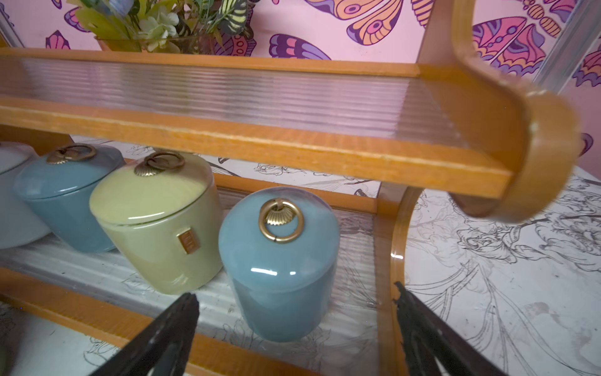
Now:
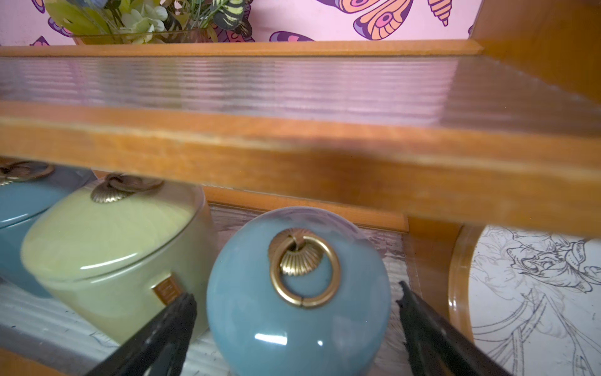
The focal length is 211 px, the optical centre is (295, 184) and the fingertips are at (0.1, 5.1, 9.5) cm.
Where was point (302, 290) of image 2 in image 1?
[278, 233]
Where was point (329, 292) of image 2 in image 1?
[295, 234]
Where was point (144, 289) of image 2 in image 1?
[172, 236]
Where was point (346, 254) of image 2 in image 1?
[309, 213]
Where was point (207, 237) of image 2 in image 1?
[215, 210]
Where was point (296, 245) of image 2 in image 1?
[277, 207]
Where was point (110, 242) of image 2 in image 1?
[149, 202]
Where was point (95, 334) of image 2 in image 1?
[126, 281]
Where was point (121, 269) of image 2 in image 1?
[157, 220]
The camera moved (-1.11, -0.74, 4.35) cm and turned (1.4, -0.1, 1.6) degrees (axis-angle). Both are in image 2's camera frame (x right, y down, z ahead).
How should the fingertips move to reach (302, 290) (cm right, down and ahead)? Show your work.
Same point in image 1: (278, 233)
Lens distortion: small
With the camera's turn undone = (278, 233) rotated by (-1.4, 0.1, -1.6) degrees = (280, 239)
Shift in y = 239 - 290 = -51 px
Pixels from centre = 239 - 184 = 55 px
Depth = (focal length * move down - pixels from centre * move ahead) / shift = (211 * (-0.74) - 55 * 4.35) / (-51) = (-156.14 - 239.25) / (-51) = -395.39 / (-51) = 7.8 cm
Right of the camera ~ 0.3 cm
Down from the camera ~ 3.6 cm
Offset = (right, down, depth) - fingertips = (0.3, 3.6, 7.8) - (0.1, 5.1, 9.5) = (0.2, -1.5, -1.7) cm
Would closing now pinch that exact spot? no
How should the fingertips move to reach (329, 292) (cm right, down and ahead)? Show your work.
Same point in image 1: (295, 234)
Lens distortion: small
With the camera's turn undone = (295, 234) rotated by (-1.4, 0.1, -1.6) degrees = (297, 239)
Shift in y = 239 - 292 = -53 px
Pixels from centre = 239 - 184 = 55 px
Depth = (focal length * move down - pixels from centre * move ahead) / shift = (211 * (-0.74) - 55 * 4.35) / (-53) = (-156.14 - 239.25) / (-53) = -395.39 / (-53) = 7.5 cm
Right of the camera ~ 1.2 cm
Down from the camera ~ 3.5 cm
Offset = (right, down, depth) - fingertips = (1.2, 3.5, 7.5) - (0.1, 5.1, 9.5) = (1.1, -1.6, -2.0) cm
Would closing now pinch that exact spot? no
